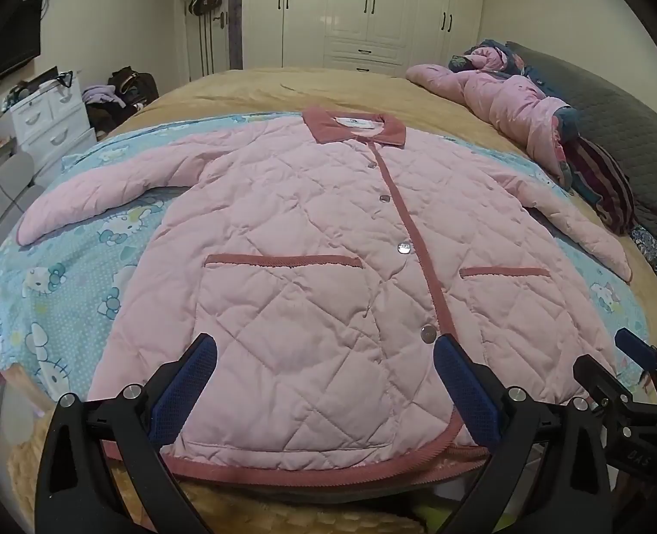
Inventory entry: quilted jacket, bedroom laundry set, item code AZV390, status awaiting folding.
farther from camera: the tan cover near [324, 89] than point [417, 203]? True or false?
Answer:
True.
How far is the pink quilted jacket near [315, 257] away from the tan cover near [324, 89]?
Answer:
965 millimetres.
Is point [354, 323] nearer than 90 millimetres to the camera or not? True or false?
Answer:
False.
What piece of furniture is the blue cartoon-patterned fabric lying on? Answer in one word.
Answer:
Bed
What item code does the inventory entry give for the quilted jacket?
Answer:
The item code given is AZV390.
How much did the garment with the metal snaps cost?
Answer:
The photo doesn't show what it cost, so I can't tell.
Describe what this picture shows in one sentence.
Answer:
A pink quilted jacket with darker pink trim is spread out on a bed in a bedroom, with the dark jaws of grippers in the foreground.
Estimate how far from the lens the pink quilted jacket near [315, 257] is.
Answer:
249 millimetres.
